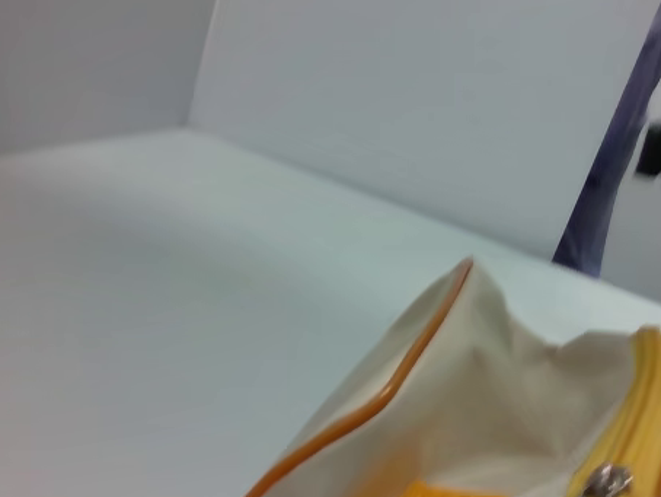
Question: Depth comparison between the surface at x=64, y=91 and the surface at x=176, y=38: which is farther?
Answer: The surface at x=176, y=38

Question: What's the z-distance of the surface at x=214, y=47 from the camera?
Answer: Roughly 90 centimeters

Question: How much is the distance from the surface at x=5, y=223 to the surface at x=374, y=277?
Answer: Roughly 24 centimeters

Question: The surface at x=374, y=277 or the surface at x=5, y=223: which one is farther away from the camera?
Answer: The surface at x=374, y=277

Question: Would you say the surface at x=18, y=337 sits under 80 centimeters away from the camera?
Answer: Yes

